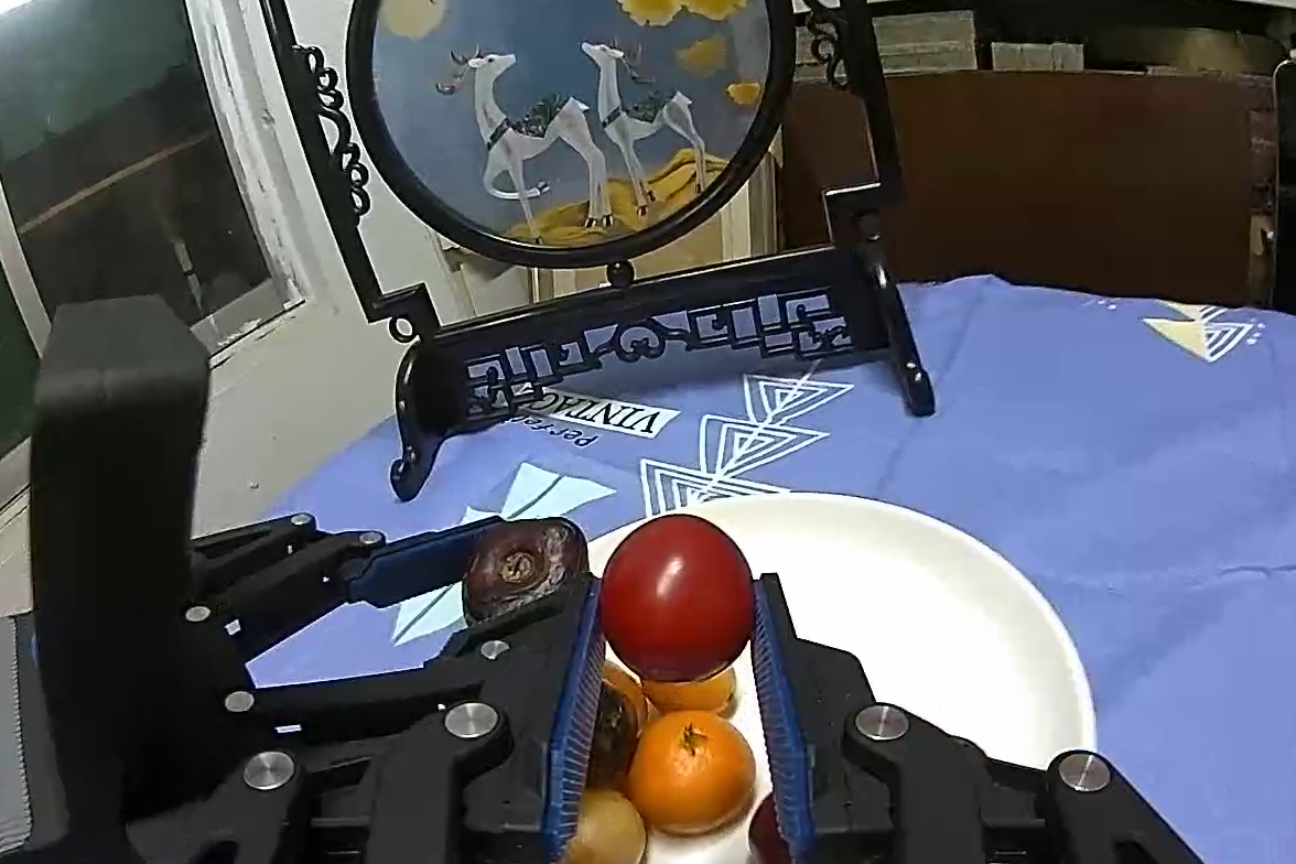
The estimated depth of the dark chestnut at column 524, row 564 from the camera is 19.2 cm.
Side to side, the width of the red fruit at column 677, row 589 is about 2.6 cm.
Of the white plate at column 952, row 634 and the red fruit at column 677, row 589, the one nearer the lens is the red fruit.
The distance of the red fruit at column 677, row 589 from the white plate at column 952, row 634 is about 19.7 cm.
